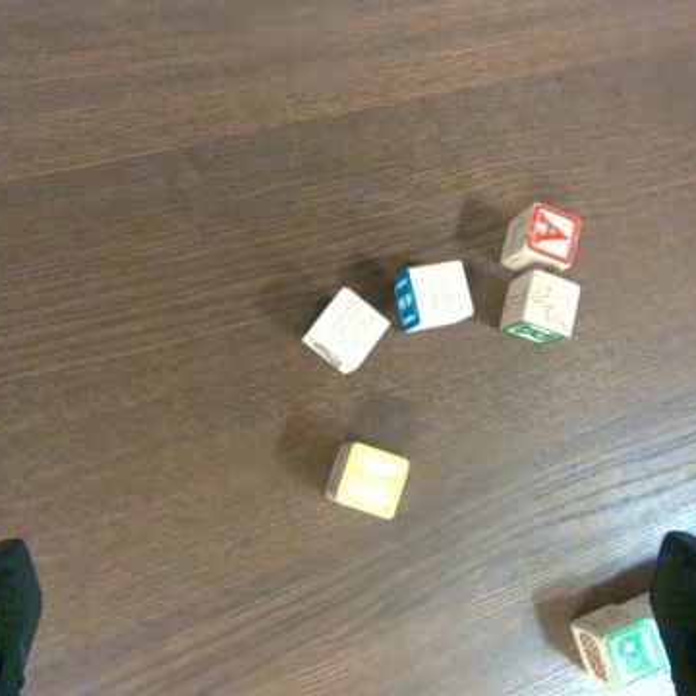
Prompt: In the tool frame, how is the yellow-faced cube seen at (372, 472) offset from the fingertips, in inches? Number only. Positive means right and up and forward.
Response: [0.4, -4.6, 7.0]

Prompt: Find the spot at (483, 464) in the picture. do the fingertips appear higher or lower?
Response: lower

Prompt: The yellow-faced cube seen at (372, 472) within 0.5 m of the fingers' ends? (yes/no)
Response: yes

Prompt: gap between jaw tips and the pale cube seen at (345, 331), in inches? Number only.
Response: 8.9

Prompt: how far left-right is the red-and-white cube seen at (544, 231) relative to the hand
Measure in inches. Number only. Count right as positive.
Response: 4.3

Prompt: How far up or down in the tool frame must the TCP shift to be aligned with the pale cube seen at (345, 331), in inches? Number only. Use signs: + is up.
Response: -2.3

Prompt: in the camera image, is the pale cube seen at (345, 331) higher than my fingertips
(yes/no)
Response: yes

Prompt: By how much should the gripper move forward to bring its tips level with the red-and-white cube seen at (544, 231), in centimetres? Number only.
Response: 27.3

